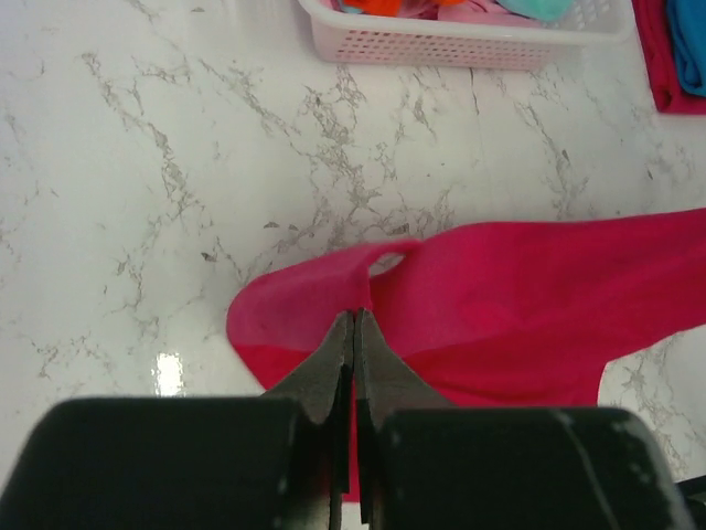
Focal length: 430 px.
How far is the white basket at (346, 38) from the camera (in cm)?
42.5
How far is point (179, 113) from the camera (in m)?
0.400
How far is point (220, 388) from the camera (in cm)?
36.7
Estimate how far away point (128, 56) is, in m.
0.396
